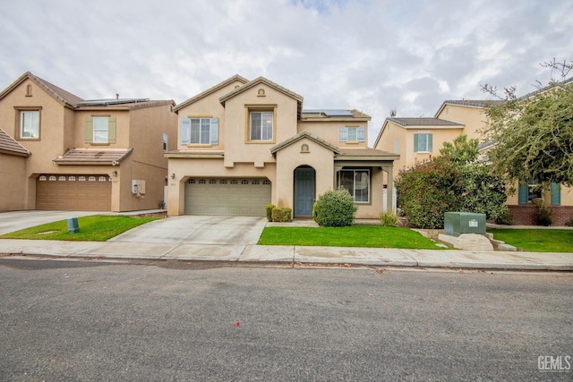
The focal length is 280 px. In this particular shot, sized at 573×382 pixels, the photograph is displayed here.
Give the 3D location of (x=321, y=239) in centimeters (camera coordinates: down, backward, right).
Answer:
(168, -980, 123)

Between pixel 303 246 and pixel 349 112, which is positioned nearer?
pixel 303 246

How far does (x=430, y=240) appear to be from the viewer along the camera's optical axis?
10.1 metres

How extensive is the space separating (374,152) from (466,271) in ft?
31.3

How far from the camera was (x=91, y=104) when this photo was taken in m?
18.0

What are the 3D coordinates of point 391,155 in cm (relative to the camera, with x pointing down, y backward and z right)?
(-186, -1468, 547)

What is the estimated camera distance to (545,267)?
719 cm

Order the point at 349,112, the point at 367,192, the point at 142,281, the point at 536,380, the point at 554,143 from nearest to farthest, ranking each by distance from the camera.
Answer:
the point at 536,380, the point at 142,281, the point at 554,143, the point at 367,192, the point at 349,112

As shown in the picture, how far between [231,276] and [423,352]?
403 cm

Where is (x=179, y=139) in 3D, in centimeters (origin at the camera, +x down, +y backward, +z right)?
(-312, -1695, -643)

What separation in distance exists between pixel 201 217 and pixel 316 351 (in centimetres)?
1283

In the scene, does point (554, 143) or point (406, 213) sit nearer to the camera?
point (554, 143)

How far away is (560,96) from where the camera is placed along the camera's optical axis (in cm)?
888

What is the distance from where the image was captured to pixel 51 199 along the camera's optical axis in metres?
17.2

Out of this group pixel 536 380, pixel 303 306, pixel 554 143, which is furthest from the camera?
pixel 554 143

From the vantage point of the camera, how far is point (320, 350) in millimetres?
3248

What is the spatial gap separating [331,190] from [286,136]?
4.41 meters

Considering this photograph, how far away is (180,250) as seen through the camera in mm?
8438

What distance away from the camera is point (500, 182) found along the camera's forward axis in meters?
12.2

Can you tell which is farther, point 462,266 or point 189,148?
point 189,148

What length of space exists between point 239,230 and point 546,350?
9.60 metres

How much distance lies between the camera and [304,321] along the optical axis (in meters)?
3.99

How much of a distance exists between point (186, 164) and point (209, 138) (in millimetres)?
2061
